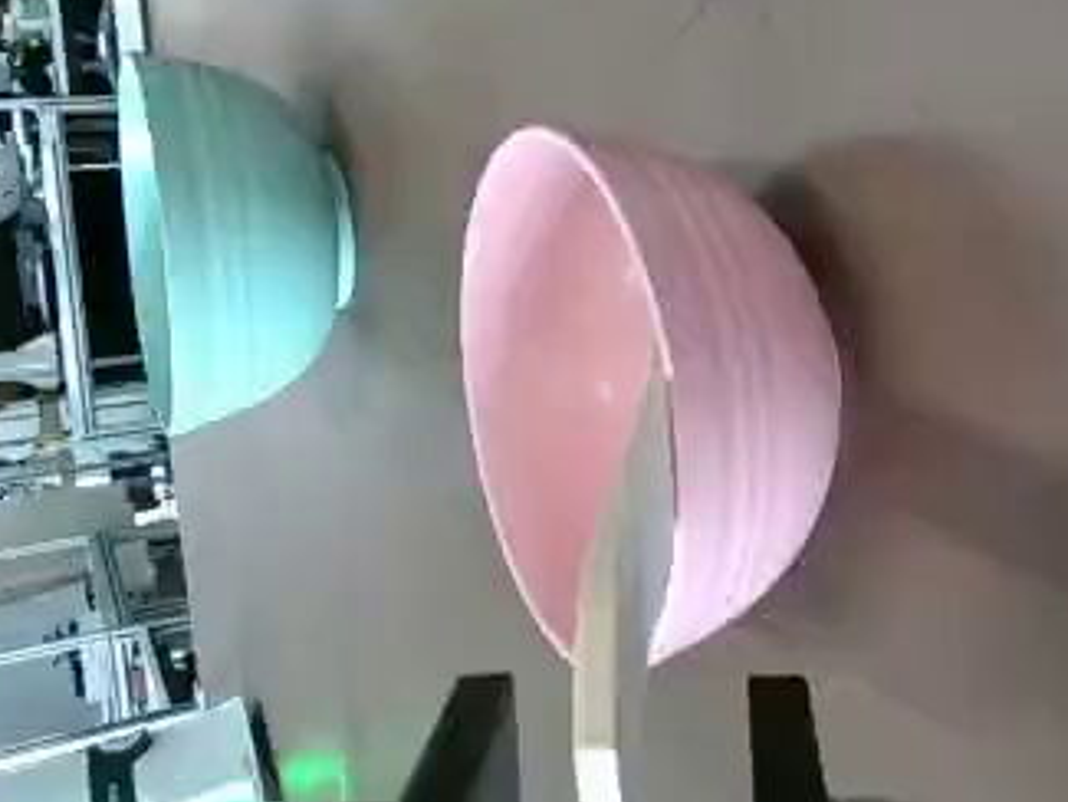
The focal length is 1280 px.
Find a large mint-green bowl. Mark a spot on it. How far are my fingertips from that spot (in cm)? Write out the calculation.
Where the fingertips would meet: pixel (634, 727), depth ≈ 15.6 cm
Large mint-green bowl: pixel (234, 208), depth ≈ 58.9 cm
Ahead = object depth - fingertip depth = 58.9 - 15.6 = 43.3 cm
Right of the fingertips ≈ -20.9 cm
Down from the fingertips ≈ -8.8 cm
Straight-line distance = sqrt(ahead^2 + right^2 + down^2) = sqrt(43.3^2 + (-20.9)^2 + (-8.8)^2) = 48.9 cm
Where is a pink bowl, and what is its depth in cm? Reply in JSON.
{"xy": [695, 284], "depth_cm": 23.5}
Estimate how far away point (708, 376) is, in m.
0.229
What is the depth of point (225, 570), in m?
1.339
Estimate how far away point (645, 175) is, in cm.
25.0
